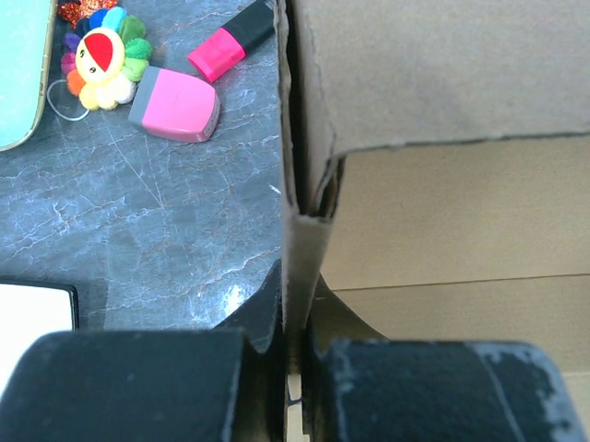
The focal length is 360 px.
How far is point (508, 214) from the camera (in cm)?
16.3
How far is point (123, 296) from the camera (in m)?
0.239
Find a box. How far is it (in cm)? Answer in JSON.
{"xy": [435, 115], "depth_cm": 4.8}
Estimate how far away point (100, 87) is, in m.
0.247
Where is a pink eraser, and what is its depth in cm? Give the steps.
Position in the image: (175, 106)
Endpoints: (135, 96), (218, 116)
Span in the image = sqrt((218 - 135)^2 + (116 - 96)^2) = 85 px
Real span ≈ 5.5 cm
Depth = focal length * real span / span in the image = 360 * 5.5 / 85 = 23.3 cm
